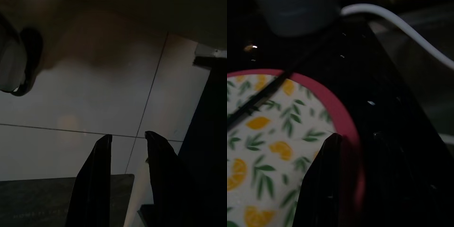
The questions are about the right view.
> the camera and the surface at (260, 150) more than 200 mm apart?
no
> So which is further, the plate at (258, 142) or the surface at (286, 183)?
the plate at (258, 142)
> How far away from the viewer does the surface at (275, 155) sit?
138 mm
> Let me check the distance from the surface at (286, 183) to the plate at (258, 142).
42 mm
